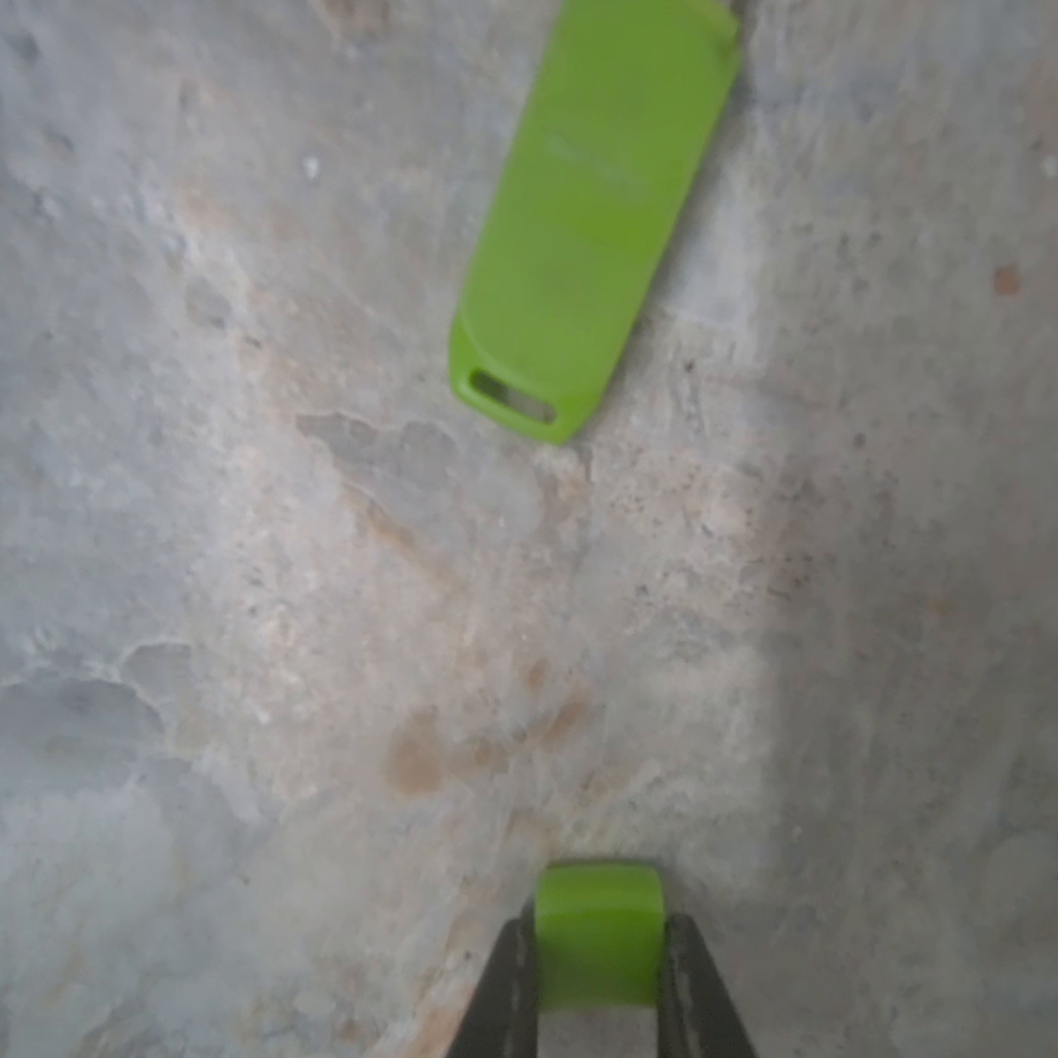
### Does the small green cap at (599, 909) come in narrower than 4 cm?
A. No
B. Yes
B. Yes

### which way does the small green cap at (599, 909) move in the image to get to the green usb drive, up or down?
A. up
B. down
A. up

